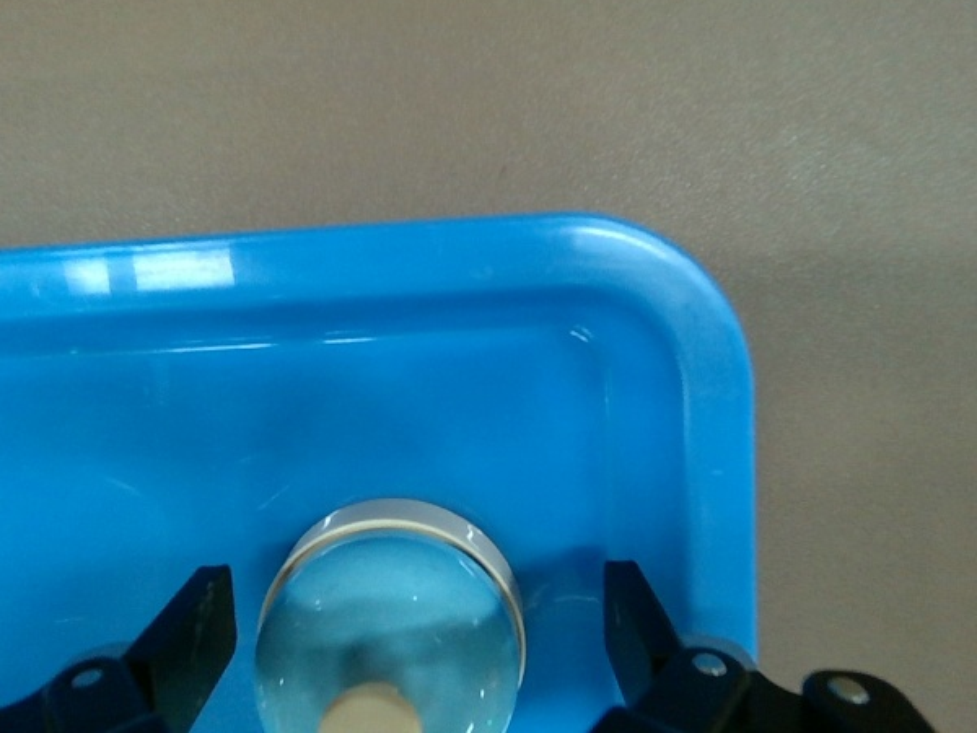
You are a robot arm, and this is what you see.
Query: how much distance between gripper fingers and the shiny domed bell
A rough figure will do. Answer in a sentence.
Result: Distance is 4 cm.
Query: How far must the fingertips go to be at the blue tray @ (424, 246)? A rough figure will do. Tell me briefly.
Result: My estimate: 9 cm.
